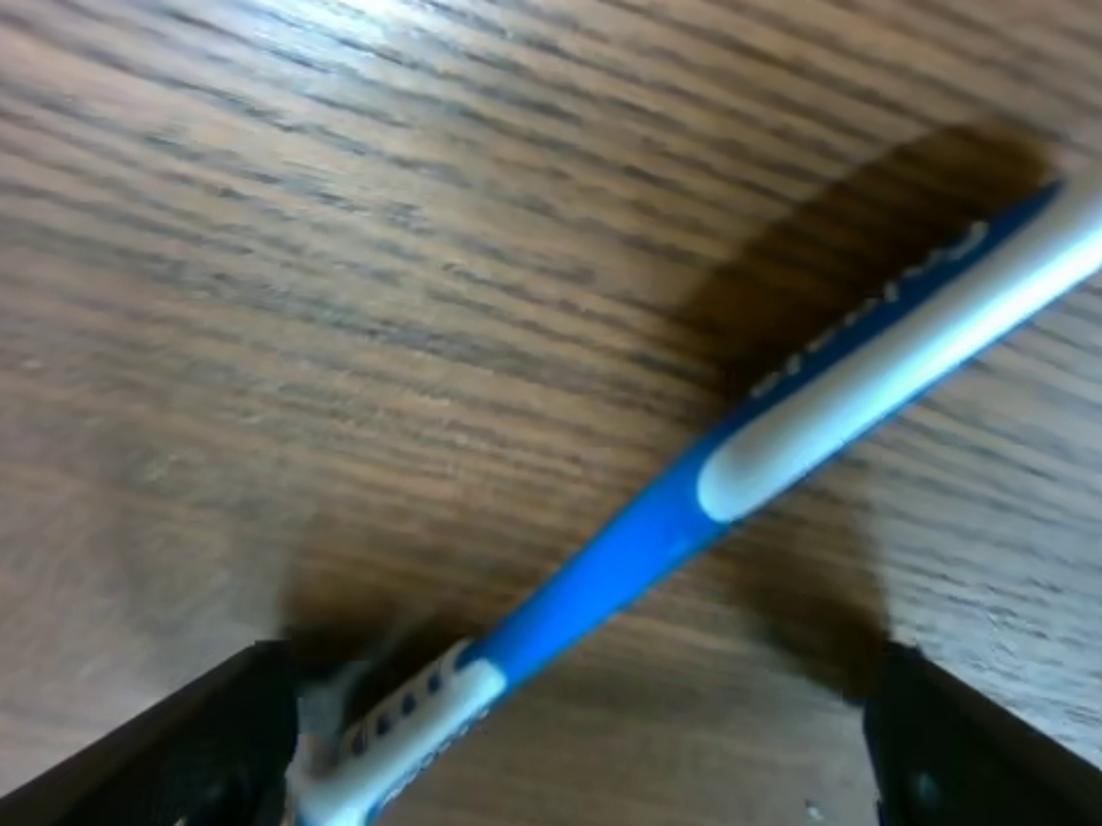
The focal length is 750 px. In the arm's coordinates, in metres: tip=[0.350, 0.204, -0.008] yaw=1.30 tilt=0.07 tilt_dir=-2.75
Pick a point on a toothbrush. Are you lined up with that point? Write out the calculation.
Toothbrush: at (1027, 253)
Going straight down, the gripper lands at: (580, 663)
Gap right in the picture ~ 0.039 m
Gap up in the picture ~ 0.057 m
Picture right, in the arm's axes = (cos(yaw), sin(yaw)) = (cos(1.30), sin(1.30)) = (0.267, 0.964)
Picture up, in the arm's axes = (-sin(yaw), cos(yaw)) = (-0.964, 0.267)
Move = gap right * picture right + gap up * picture up = 0.039 * (0.267, 0.964) + 0.057 * (-0.964, 0.267) = (-0.045, 0.053) m
New position = tip + move = (0.350, 0.204) + (-0.045, 0.053) = (0.305, 0.257) m
Length of the move = sqrt((-0.045)**2 + 0.053**2) = 0.070 m
Lined up (within 0.02 m)? 0.070 >= 0.02, so no
